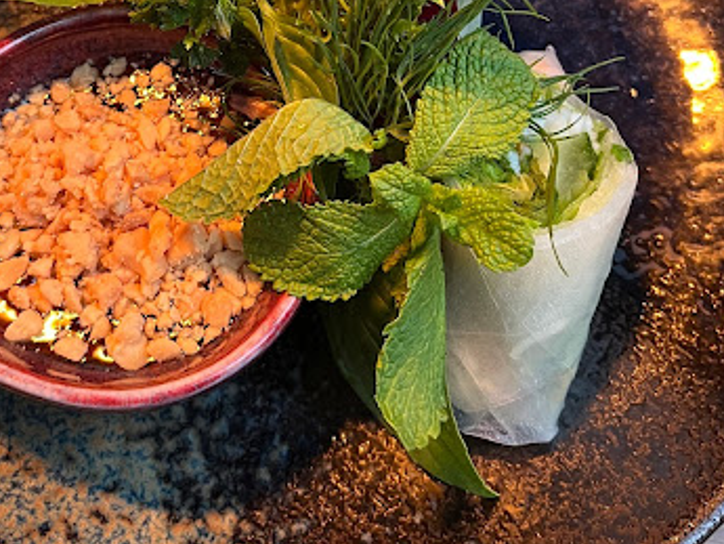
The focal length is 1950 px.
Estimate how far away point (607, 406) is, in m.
0.442
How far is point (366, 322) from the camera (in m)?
0.441
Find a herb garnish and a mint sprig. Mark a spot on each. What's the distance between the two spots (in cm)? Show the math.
Herb garnish: at (351, 9), depth ≈ 43.5 cm
Mint sprig: at (387, 229), depth ≈ 42.2 cm
Difference across the image ≈ 4.8 cm
Depth difference = 43.5 − 42.2 = 1.3 cm
Total distance = √(difference across the image² + depth difference²) = √(4.8² + 1.3²) = 5.0 cm
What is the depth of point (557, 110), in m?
0.452
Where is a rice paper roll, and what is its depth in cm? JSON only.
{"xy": [544, 290], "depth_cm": 43.4}
